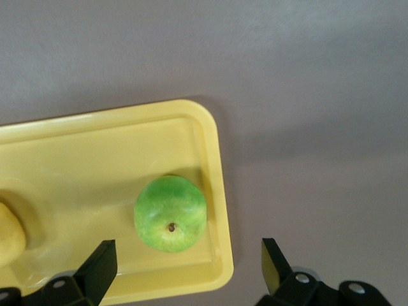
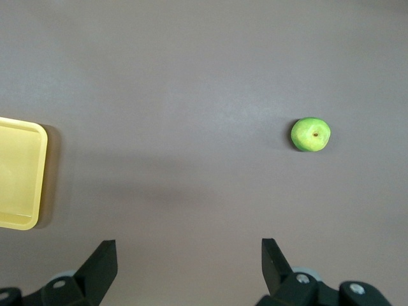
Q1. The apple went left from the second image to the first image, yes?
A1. yes

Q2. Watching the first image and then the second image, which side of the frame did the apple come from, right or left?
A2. left

